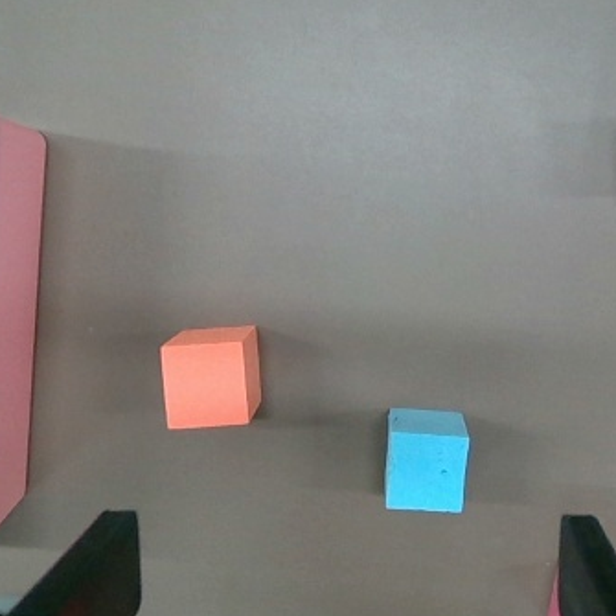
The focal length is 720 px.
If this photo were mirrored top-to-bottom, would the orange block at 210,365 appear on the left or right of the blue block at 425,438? left
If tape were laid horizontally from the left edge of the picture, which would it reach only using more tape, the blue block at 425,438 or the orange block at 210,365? the blue block
